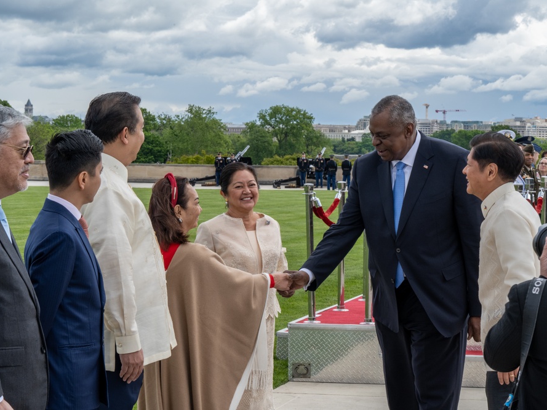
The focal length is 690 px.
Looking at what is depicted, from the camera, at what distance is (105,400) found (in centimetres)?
317

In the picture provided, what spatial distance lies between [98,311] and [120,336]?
9.8 inches

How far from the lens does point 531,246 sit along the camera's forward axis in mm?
3539

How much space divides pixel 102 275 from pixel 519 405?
1.87m

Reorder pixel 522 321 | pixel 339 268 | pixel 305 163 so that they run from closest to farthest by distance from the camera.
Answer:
pixel 522 321, pixel 339 268, pixel 305 163

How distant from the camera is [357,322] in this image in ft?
21.5

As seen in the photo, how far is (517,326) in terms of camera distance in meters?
2.36

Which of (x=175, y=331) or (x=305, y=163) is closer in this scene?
(x=175, y=331)

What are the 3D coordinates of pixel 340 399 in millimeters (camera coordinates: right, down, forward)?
(568, 1646, 5835)

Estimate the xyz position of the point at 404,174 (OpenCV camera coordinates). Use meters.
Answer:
(0.81, -0.19, 4.24)

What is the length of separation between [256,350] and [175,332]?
57cm

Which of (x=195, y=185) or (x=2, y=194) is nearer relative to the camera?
(x=2, y=194)

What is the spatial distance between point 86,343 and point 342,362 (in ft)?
12.1

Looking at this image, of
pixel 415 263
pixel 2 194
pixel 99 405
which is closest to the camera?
pixel 2 194

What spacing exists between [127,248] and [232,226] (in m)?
1.76

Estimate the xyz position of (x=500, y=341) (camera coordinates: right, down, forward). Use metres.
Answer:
(0.80, 0.48, 2.43)

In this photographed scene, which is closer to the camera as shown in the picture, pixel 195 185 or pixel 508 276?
pixel 508 276

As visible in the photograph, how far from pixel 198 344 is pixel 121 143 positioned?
56.5 inches

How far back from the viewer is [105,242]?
130 inches

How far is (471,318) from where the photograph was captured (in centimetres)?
420

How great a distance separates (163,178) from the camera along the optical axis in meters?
4.36

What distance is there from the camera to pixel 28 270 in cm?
300

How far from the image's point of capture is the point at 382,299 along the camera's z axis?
13.9 feet
